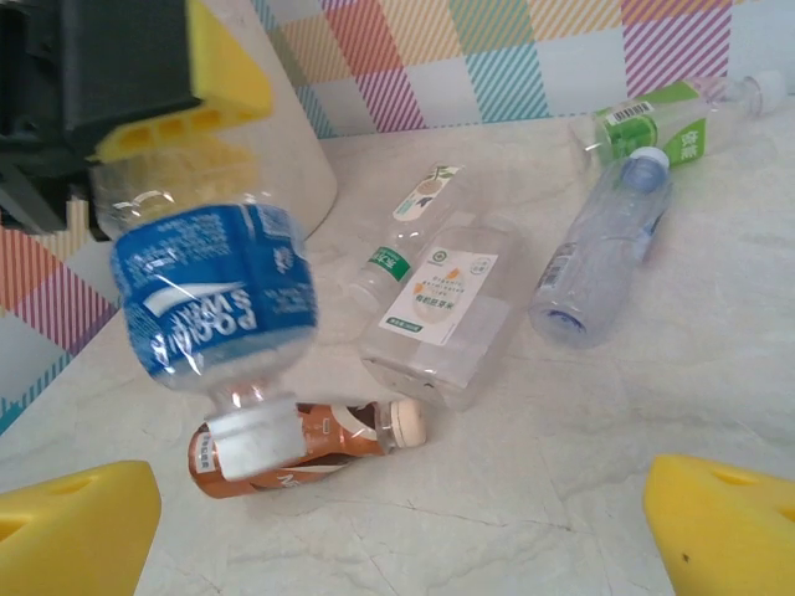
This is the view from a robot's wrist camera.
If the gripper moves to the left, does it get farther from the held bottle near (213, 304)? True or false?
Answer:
false
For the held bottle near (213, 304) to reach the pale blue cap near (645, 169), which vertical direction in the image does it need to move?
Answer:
up
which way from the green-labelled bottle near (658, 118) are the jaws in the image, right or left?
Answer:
left
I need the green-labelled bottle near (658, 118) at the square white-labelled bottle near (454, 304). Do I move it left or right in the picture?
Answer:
left
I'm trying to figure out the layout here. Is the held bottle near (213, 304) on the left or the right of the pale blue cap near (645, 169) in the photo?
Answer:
left
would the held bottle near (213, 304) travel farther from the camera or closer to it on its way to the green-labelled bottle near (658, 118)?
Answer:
farther
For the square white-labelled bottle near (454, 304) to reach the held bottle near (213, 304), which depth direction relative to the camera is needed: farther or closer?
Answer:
closer
